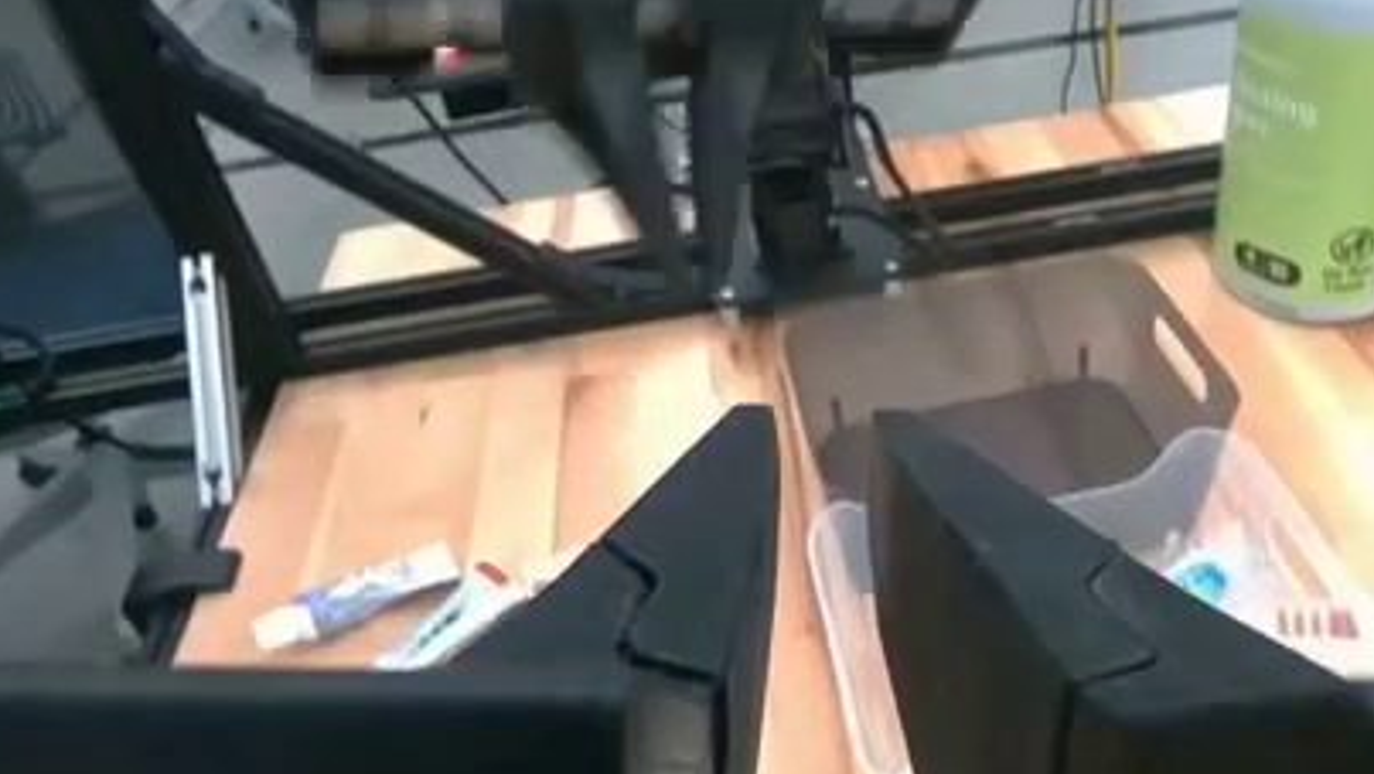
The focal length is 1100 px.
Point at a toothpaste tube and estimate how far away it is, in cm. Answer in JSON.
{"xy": [332, 608], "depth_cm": 49.6}
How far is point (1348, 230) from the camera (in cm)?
53.0
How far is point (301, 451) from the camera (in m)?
0.593
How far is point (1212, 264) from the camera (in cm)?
62.1
